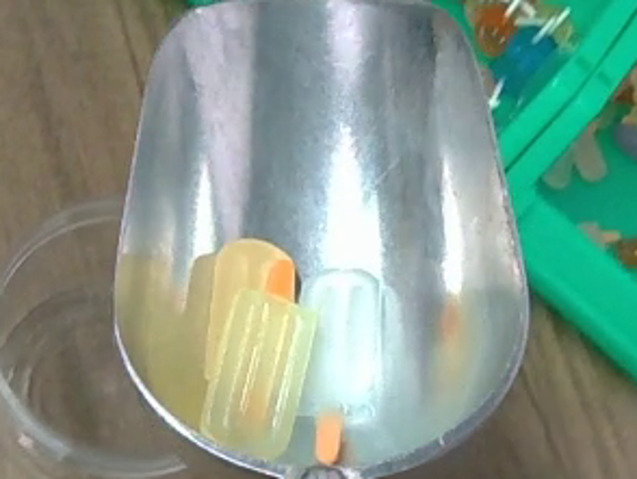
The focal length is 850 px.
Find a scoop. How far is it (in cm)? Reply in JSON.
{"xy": [317, 128], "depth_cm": 12.9}
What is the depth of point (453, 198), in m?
0.126
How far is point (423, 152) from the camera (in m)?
0.129
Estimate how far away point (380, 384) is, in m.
0.112
